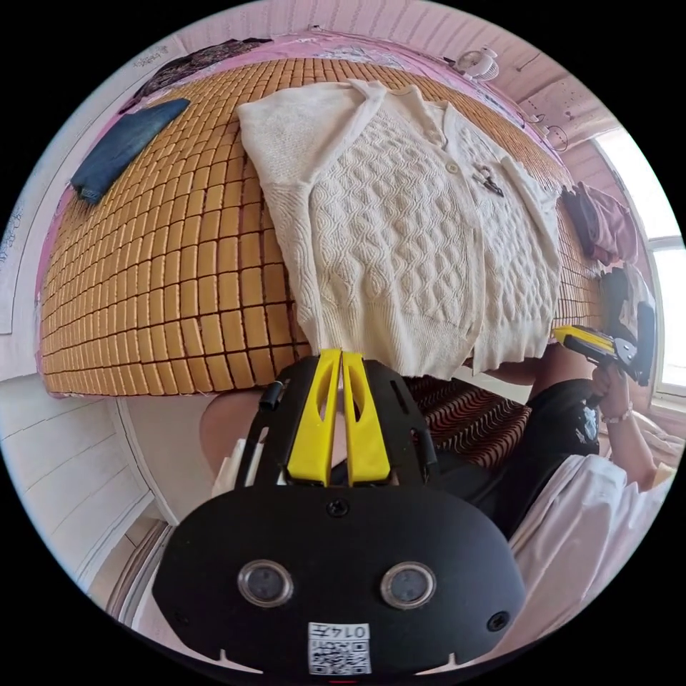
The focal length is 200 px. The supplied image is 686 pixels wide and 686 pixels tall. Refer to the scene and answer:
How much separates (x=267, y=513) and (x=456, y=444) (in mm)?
395

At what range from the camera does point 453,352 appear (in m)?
0.223

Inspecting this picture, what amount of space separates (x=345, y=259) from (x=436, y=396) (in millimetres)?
441

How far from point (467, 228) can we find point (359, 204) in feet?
0.501

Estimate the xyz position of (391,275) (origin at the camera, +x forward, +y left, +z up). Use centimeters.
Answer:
(20.1, -5.0, 7.8)

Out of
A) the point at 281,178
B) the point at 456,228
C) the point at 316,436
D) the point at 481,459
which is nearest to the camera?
the point at 316,436

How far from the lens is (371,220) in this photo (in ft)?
0.629

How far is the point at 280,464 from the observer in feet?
0.198

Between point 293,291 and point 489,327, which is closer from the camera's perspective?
point 293,291

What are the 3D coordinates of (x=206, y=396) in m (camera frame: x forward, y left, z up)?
(0.195, 0.157, -0.054)

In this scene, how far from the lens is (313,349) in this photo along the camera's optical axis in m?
0.190

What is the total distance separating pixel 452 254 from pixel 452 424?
339 millimetres

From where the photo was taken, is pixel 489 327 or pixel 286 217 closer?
pixel 286 217

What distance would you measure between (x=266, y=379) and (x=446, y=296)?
22.1 centimetres

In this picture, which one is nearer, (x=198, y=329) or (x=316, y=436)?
(x=316, y=436)

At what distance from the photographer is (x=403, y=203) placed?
196 mm

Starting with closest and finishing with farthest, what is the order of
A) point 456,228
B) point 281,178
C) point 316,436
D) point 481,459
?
point 316,436
point 281,178
point 456,228
point 481,459

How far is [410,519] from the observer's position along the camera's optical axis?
0.137 feet

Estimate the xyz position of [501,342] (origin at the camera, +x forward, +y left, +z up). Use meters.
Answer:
(0.239, -0.227, 0.010)

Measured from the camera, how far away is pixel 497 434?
0.294 metres

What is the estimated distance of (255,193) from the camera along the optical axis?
17.8 cm

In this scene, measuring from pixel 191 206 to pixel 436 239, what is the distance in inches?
11.93

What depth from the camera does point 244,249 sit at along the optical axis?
182mm
